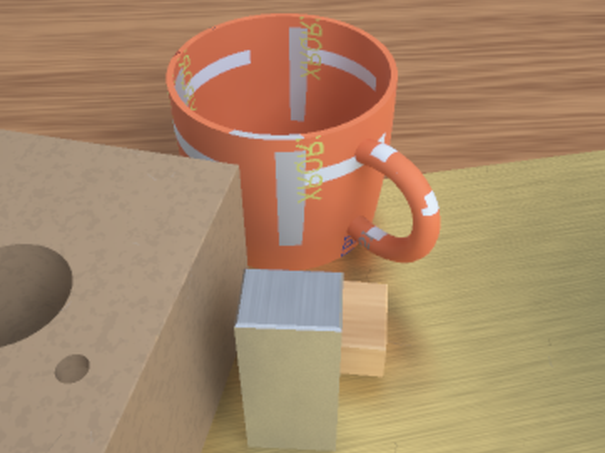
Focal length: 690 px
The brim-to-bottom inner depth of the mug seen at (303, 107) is 7 centimetres.
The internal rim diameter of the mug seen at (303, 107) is 9 centimetres.
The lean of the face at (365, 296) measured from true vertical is 90°.
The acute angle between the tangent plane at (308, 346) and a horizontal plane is 90°.
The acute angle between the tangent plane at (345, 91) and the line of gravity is 2°.
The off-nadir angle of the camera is 44°.
